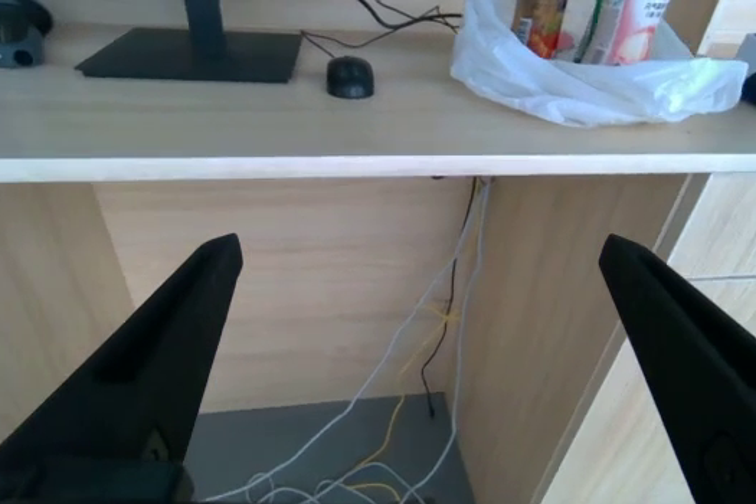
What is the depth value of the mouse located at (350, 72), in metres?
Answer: I'd estimate 0.470 metres.
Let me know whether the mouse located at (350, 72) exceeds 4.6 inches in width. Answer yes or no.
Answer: no
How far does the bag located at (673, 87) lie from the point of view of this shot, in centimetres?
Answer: Depth: 37.4 centimetres.
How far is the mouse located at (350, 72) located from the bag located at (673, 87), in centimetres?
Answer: About 29.0 centimetres apart.
